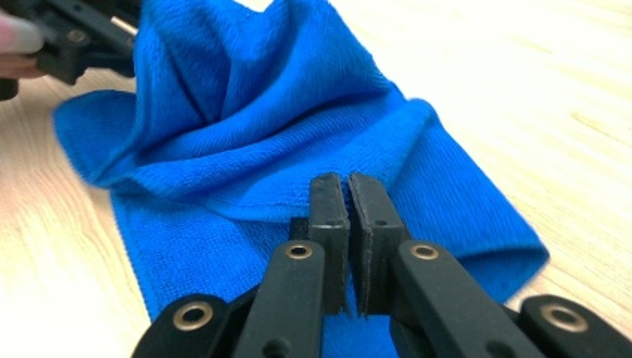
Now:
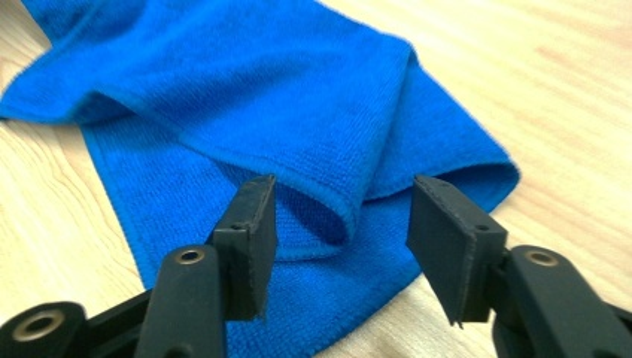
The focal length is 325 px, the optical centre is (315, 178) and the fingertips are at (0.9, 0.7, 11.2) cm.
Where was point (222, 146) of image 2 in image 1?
[242, 205]
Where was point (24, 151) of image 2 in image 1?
[59, 204]
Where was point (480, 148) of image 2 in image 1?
[507, 227]
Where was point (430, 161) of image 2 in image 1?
[454, 238]
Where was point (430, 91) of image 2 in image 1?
[454, 158]
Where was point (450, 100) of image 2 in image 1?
[476, 170]
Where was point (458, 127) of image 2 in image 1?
[484, 202]
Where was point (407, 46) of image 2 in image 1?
[428, 105]
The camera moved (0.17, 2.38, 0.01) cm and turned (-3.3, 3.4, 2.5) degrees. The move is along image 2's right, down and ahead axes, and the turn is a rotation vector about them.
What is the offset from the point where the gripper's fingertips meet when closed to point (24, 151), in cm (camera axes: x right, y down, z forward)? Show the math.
In image 1: (59, 204)
Lens distortion: small
Corrected for the turn = (59, 204) rotated by (3.3, -3.4, -2.5) degrees = (28, 198)
Shift in y = 198 - 151 = 47 px
Pixels from centre = 198 - 178 = 20 px
Depth = (focal length * move down - pixels from centre * move ahead) / shift = (325 * 2.38 - 20 * 0.01) / 47 = (773.5 - 0.2) / 47 = 773.3 / 47 = 16.5 cm
Right of the camera = (x - centre x) * depth / focal length = (24 - 315) * 16.5 / 325 = -14.8 cm
Down from the camera = (y - centre y) * depth / focal length = (151 - 178) * 16.5 / 325 = -1.4 cm
From the fingertips = (right, down, depth) - fingertips = (-14.8, -1.4, 16.5) - (0.9, 0.7, 11.2) = (-15.7, -2.1, 5.3) cm
Is that point where the fingertips would close? no
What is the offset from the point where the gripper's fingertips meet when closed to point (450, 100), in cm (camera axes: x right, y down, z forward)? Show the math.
In image 1: (476, 170)
Lens distortion: small
Corrected for the turn = (476, 170) rotated by (3.3, -3.4, -2.5) degrees = (452, 145)
Shift in y = 145 - 100 = 45 px
Pixels from centre = 145 - 178 = -33 px
Depth = (focal length * move down - pixels from centre * move ahead) / shift = (325 * 2.38 - (-33) * 0.01) / 45 = (773.5 - (-0.33)) / 45 = 773.83 / 45 = 17.2 cm
Right of the camera = (x - centre x) * depth / focal length = (450 - 315) * 17.2 / 325 = 7.1 cm
Down from the camera = (y - centre y) * depth / focal length = (100 - 178) * 17.2 / 325 = -4.1 cm
From the fingertips = (right, down, depth) - fingertips = (7.1, -4.1, 17.2) - (0.9, 0.7, 11.2) = (6.2, -4.8, 6.0) cm
Is that point where the fingertips would close? no
